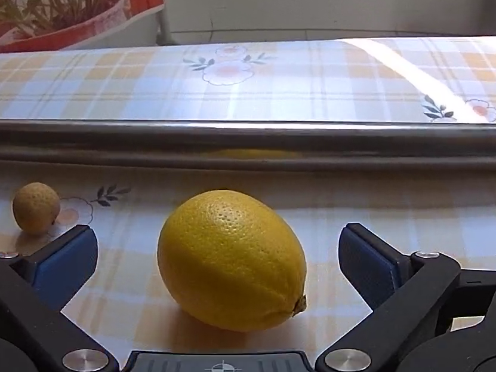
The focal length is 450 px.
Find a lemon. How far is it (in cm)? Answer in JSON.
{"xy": [233, 261], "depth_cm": 15.0}
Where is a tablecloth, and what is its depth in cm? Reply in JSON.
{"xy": [357, 79], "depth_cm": 31.7}
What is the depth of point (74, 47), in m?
1.045
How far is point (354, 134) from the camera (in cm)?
22.8
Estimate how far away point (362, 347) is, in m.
0.061
